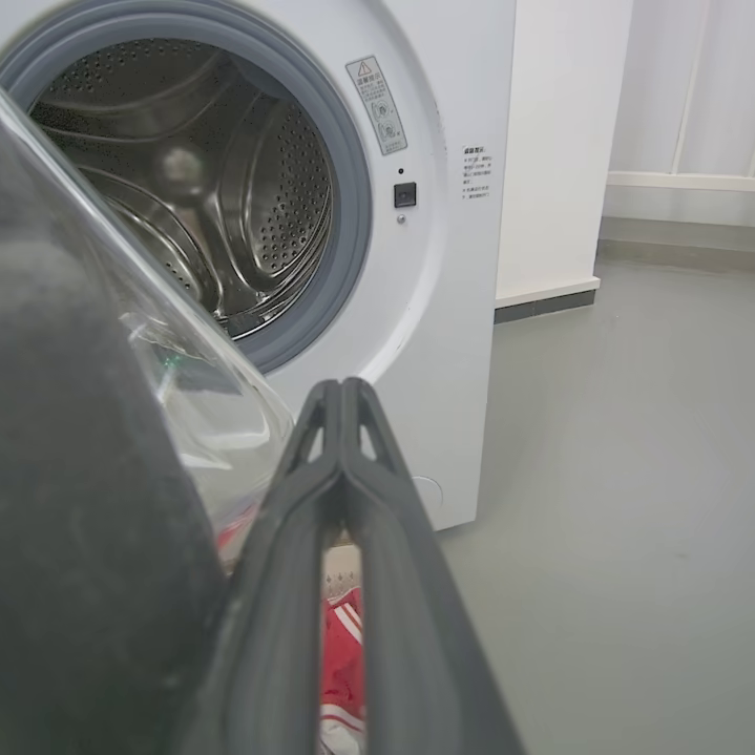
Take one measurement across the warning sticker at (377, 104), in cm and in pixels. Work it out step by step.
True size ≈ 8.2 cm
Edges: (359, 59), (397, 151)
Apparent size = √((397 - 359)² + (151 - 59)²) = 100 px
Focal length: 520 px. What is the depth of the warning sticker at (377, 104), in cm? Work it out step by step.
Distance from the camera = focal length × true size / apparent size = 520 × 8.2 / 100 = 42.6 cm
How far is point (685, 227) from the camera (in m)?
1.675
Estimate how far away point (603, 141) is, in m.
1.160
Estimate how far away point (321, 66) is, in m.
0.427
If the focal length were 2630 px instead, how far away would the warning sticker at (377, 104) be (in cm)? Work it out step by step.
Distance from the camera = focal length × true size / apparent size = 2630 × 8.2 / 100 = 215.7 cm
